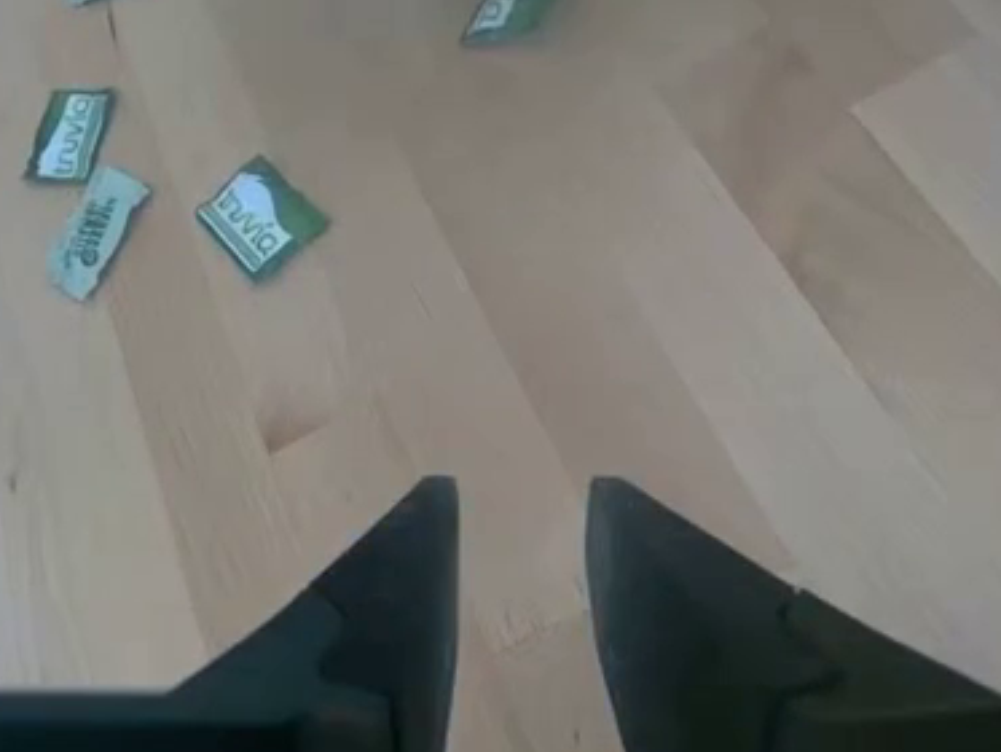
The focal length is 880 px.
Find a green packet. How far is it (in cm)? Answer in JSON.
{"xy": [261, 218], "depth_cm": 35.8}
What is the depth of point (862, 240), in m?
0.275
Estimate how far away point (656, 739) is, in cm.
8.1
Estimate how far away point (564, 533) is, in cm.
27.5
